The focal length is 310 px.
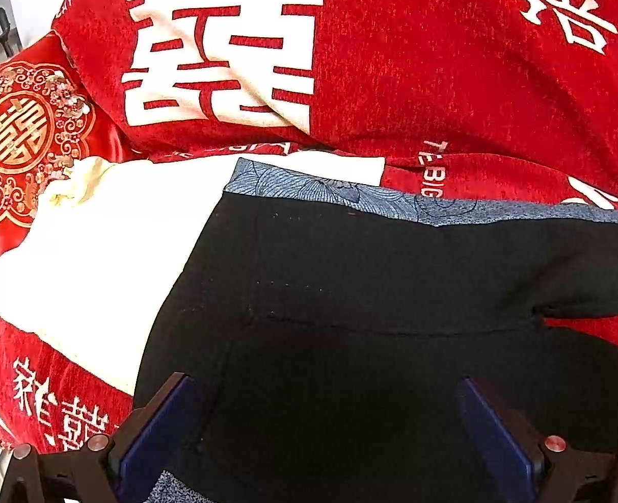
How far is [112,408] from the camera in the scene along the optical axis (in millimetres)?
196

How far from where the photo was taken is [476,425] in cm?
8.3

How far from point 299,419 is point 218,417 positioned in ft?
0.163

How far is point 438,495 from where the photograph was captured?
0.129m

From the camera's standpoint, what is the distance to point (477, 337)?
185 millimetres

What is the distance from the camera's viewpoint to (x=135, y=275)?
0.921 ft

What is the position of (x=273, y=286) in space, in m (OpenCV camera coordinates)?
(-0.028, 0.027, 0.247)

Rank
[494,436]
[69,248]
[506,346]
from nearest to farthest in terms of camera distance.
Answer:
[494,436]
[506,346]
[69,248]

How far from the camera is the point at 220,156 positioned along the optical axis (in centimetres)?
42.1

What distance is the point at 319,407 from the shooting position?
0.552 feet

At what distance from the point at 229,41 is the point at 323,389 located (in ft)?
1.503

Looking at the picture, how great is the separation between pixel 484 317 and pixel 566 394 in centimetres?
8.8

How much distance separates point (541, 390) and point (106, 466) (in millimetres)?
228

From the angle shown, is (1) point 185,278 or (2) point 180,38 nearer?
(1) point 185,278

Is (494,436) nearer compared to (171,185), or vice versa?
(494,436)

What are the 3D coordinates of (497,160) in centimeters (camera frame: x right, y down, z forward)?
(26.1, -13.5, 37.5)

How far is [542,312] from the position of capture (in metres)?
0.201

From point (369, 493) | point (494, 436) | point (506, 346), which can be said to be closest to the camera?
point (494, 436)

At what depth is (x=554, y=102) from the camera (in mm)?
291

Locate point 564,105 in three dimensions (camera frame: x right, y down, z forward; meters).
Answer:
(0.335, -0.210, 0.285)

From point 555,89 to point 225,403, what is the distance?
0.500 metres

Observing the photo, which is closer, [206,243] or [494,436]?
[494,436]

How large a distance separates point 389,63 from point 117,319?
0.427 meters
